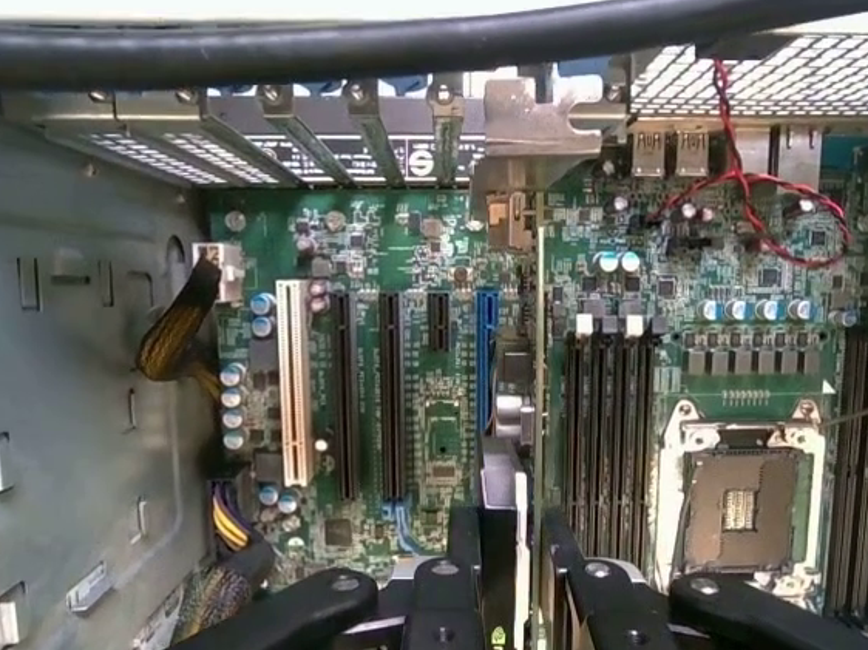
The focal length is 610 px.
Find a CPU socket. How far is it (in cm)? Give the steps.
Location: (735, 513)
Edge pixels: (654, 494), (820, 494)
Apparent size = 820 - 654 = 166 px
Physical size ≈ 7.8 cm
Distance = focal length × physical size / apparent size = 610 × 7.8 / 166 = 28.7 cm
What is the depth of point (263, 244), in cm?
25.7
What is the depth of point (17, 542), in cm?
15.2
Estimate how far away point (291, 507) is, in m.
0.264
